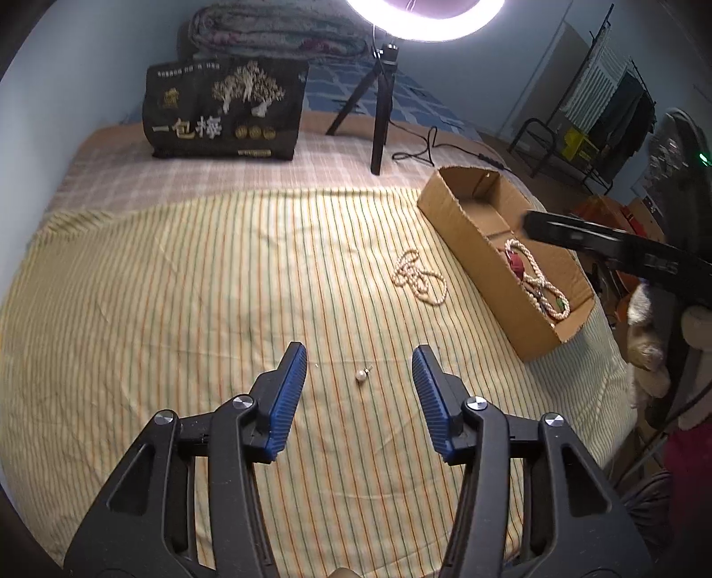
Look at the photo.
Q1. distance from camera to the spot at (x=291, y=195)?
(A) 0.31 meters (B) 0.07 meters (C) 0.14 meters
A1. A

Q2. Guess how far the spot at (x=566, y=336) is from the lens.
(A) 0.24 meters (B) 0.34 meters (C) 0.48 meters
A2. A

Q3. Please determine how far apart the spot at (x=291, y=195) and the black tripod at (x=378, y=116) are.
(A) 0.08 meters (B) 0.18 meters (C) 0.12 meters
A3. B

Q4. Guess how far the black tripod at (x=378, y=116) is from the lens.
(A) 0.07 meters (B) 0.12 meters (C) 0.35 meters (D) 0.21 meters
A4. C

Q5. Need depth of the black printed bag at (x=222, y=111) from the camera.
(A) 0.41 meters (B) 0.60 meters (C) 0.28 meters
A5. C

